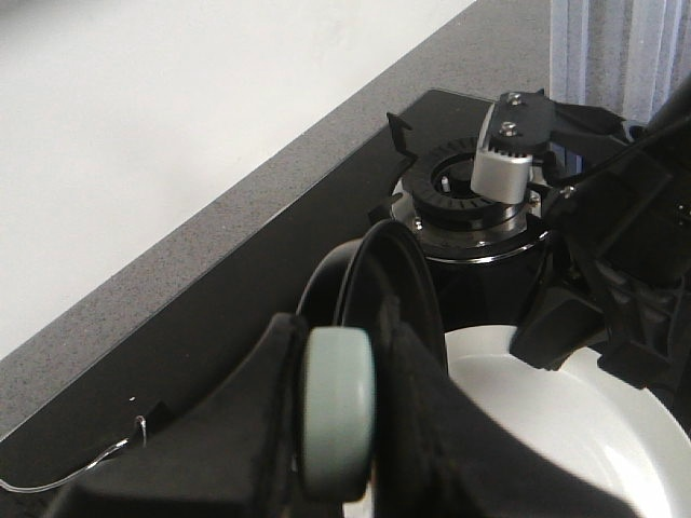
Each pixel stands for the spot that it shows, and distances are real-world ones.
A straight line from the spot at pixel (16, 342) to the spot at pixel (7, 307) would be 4 centimetres long.
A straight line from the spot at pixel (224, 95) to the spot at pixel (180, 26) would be 9 centimetres long.
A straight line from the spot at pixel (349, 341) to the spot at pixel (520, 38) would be 75 centimetres long.
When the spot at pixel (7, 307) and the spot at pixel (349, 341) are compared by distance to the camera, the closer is the spot at pixel (349, 341).
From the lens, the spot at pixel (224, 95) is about 60 centimetres away.
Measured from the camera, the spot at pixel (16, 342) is 54 centimetres away.
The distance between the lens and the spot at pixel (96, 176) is 53 centimetres.
